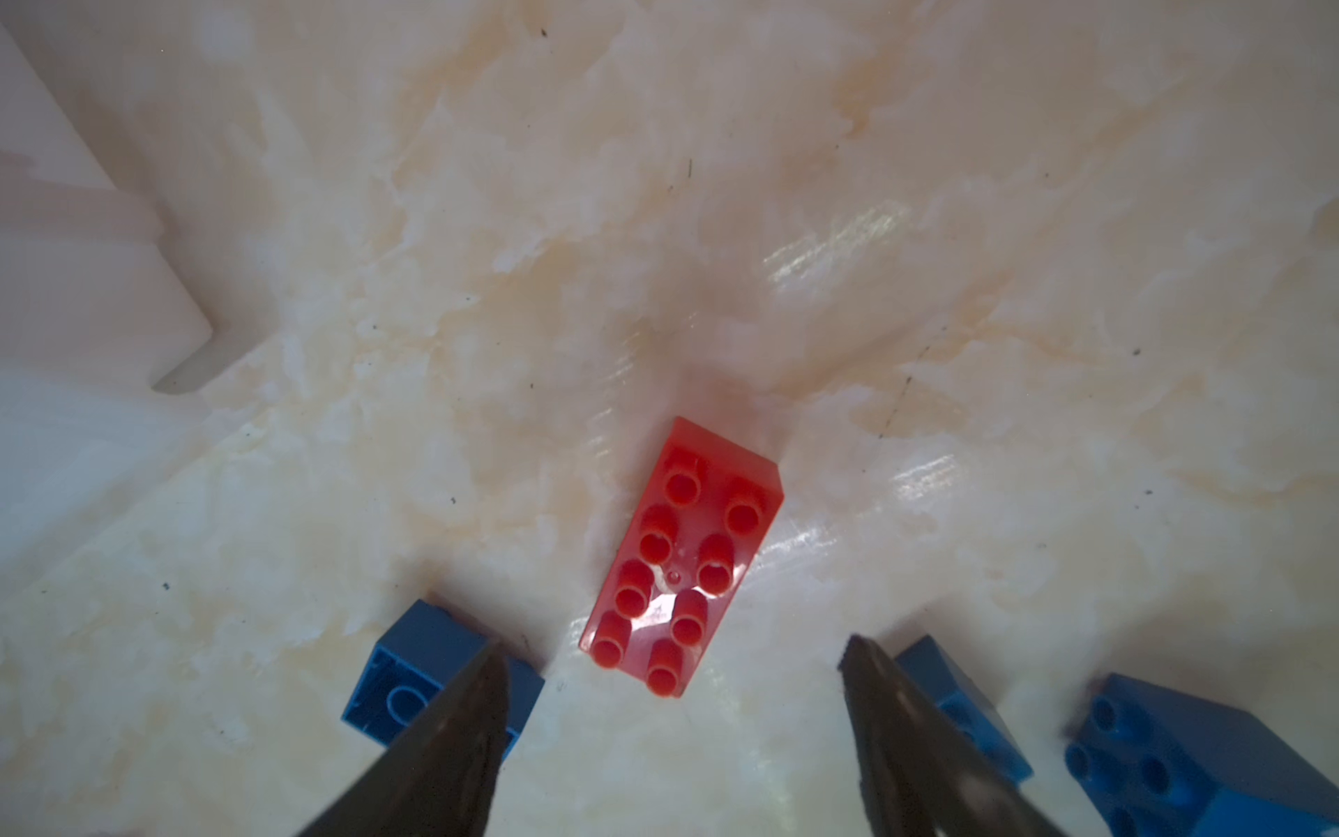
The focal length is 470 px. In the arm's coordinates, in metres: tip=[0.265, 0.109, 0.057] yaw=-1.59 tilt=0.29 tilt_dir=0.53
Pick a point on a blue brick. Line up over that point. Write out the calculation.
Blue brick: at (950, 690)
Where the gripper would land: (683, 592)
Offset right in the image ≈ 0.068 m
Offset up in the image ≈ -0.025 m
Image right, in the arm's axes = (cos(yaw), sin(yaw)) = (cos(-1.59), sin(-1.59)) = (-0.019, -1.000)
Image up, in the arm's axes = (-sin(yaw), cos(yaw)) = (1.000, -0.019)
Move = offset right × image right + offset up × image up = 0.068 × (-0.019, -1.000) + (-0.025) × (1.000, -0.019) = (-0.026, -0.068) m
Target = tip + move = (0.265, 0.109) + (-0.026, -0.068) = (0.239, 0.041) m
Length of the move = √((-0.026)² + (-0.068)²) = 0.073 m
Already lined up (within 0.02 m)? 0.073 ≥ 0.02, so no
